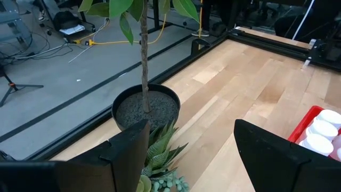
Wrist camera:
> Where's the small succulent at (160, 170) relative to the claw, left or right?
Easy: left.
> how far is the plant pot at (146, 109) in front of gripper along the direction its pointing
Still 18.4 cm.
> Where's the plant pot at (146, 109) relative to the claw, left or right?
From what I can see, left.
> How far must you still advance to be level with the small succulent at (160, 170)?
The small succulent at (160, 170) is 9.0 cm ahead.
